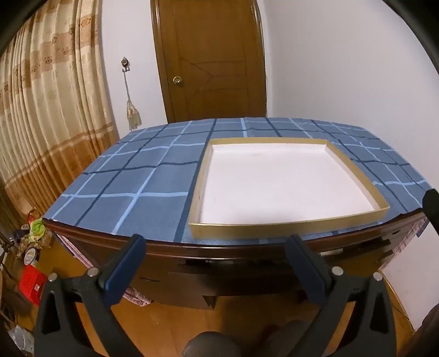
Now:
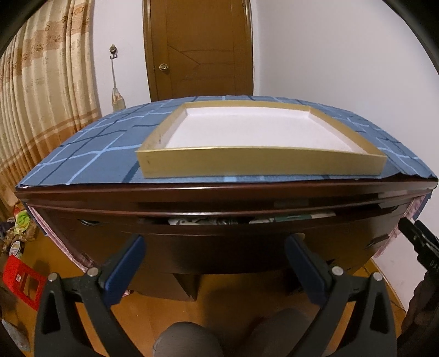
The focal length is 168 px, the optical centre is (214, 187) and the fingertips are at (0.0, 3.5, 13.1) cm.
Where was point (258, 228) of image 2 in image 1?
[282, 268]
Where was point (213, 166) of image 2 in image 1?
[251, 233]
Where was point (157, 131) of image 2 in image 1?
[196, 189]
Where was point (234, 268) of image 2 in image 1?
[255, 291]
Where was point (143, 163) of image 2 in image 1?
[194, 231]
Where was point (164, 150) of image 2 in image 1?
[214, 225]
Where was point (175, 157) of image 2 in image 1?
[222, 229]
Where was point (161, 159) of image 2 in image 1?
[211, 230]
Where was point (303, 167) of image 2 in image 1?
[316, 229]
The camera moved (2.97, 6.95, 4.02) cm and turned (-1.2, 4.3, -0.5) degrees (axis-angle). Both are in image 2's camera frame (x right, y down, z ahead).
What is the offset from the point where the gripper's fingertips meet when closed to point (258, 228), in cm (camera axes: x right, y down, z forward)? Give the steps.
In image 1: (282, 268)
Lens distortion: too large to triangulate
Depth by eye ≈ 18.4 cm
Right of the camera ≈ 5.1 cm
Down from the camera ≈ 4.6 cm
Offset = (right, down, depth) − fingertips = (5.1, 4.6, 18.4) − (0.0, 3.5, 13.1) = (5.1, 1.1, 5.3) cm
Between the fingers? no
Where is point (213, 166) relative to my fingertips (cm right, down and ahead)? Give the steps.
In image 1: (251, 233)
Lens distortion: small
With the camera's turn undone = (251, 233) rotated by (1.2, -4.3, 0.5) degrees = (237, 229)
Parallax in y = 229 − 166 = 63 px
Pixels from centre = 229 − 187 = 42 px
Depth = (focal length × move down − pixels from centre × move ahead) / parallax = (168 × 6.95 − 42 × 4.02) / 63 = (1167.6 − 168.84) / 63 = 998.76 / 63 = 15.9 cm
Right of the camera = (x − centre x) × depth / focal length = (213 − 214) × 15.9 / 168 = -0.1 cm
Down from the camera = (y − centre y) × depth / focal length = (166 − 187) × 15.9 / 168 = -2.0 cm
Offset = (right, down, depth) − fingertips = (-0.1, -2.0, 15.9) − (0.0, 3.5, 13.1) = (-0.1, -5.5, 2.8) cm
Between the fingers? no
